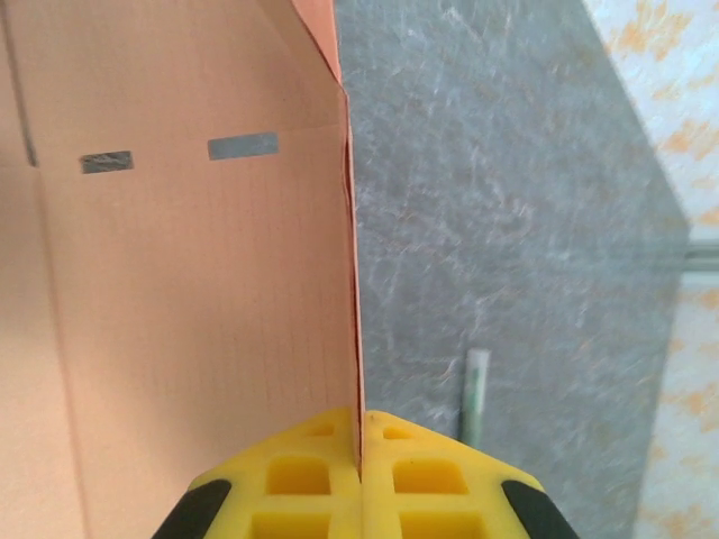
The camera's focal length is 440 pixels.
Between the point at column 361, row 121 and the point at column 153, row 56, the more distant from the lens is the point at column 361, row 121.
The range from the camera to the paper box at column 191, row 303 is 15.5 centimeters.
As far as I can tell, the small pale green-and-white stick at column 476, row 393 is 27.4 centimeters from the camera.
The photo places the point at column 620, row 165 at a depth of 43.1 centimeters.
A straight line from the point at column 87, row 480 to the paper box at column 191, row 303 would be 6.8 centimeters long.
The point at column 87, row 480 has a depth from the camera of 14.7 centimeters.
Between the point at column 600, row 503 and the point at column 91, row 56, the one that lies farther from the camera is the point at column 600, row 503.
